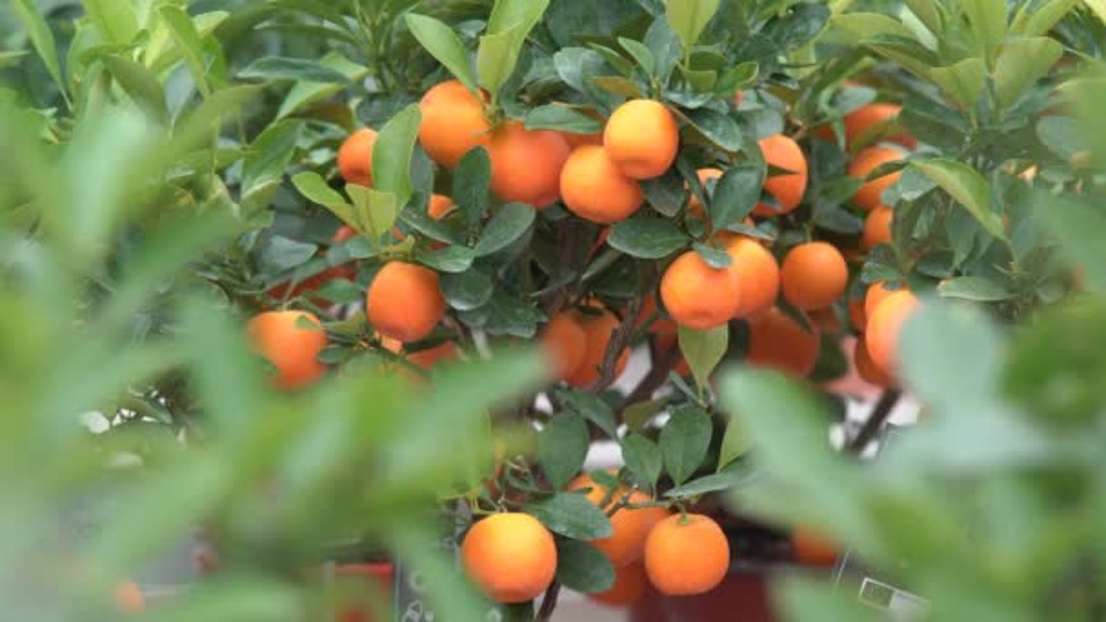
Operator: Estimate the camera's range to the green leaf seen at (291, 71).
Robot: 100.7cm
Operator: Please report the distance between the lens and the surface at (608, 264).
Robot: 100.3cm
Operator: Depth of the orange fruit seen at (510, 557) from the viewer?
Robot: 89.0cm
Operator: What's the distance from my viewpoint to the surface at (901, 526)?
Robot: 56.2cm
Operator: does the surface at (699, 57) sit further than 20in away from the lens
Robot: Yes
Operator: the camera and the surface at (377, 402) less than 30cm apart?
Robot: No
